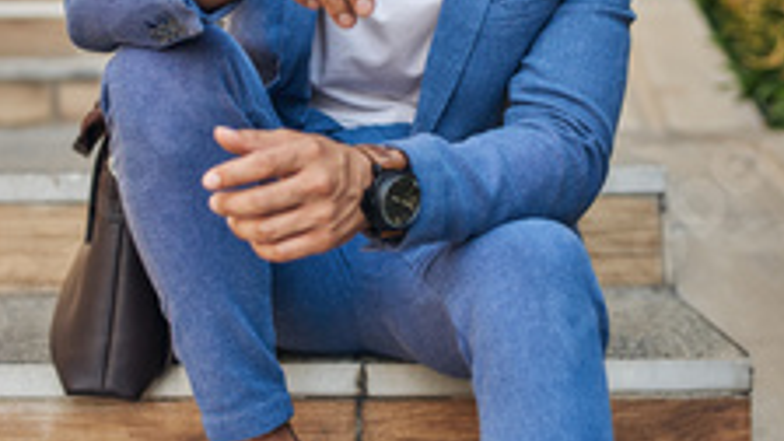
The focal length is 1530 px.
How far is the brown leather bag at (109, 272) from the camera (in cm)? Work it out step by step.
Edges: (83, 120), (162, 376)
Physical span ≈ 33.8 cm
Span in pixels = √((162 - 83)² + (376 - 120)²) = 268 px
Depth = focal length × physical span / span in pixels = 1530 × 33.8 / 268 = 193.0 cm
